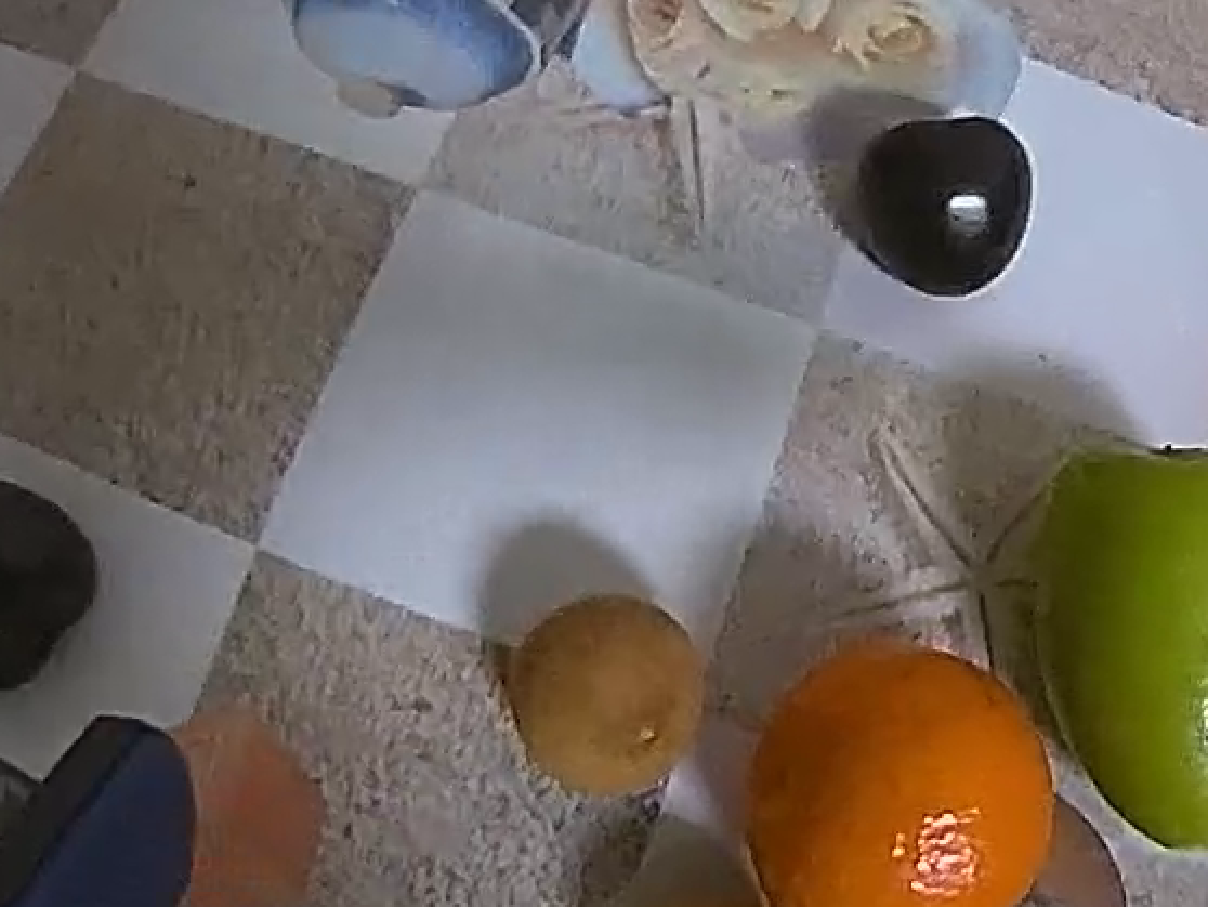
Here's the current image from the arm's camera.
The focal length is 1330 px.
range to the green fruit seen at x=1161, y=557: 163 mm
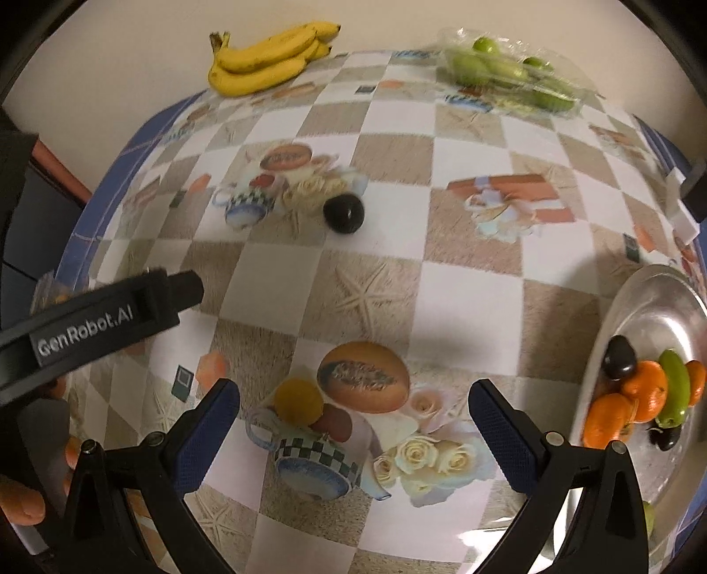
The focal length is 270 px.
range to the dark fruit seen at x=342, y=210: 162 mm
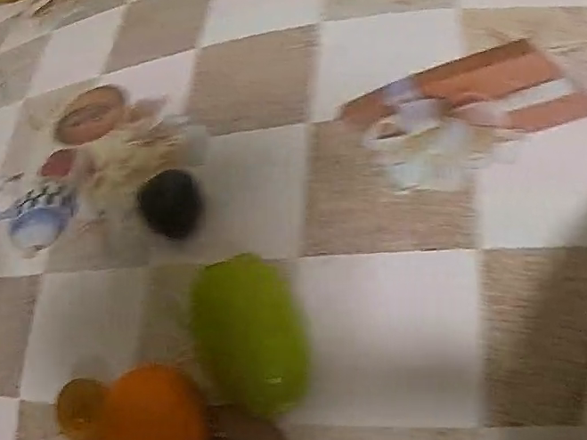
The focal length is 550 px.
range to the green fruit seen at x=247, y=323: 163 mm
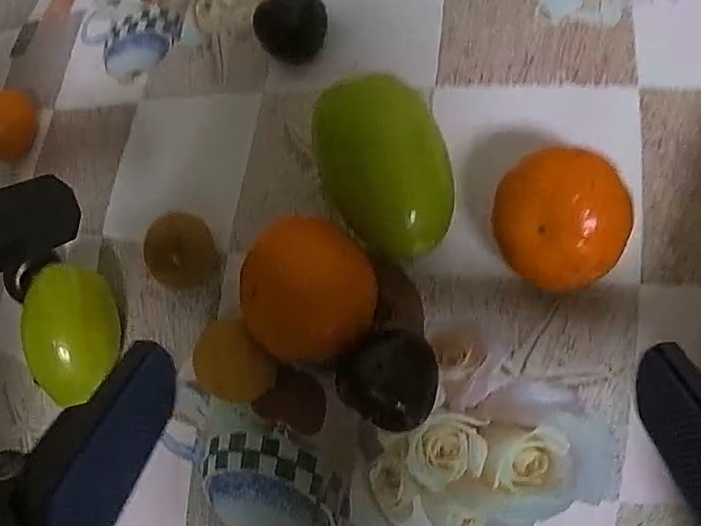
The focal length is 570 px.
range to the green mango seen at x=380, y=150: 146 mm
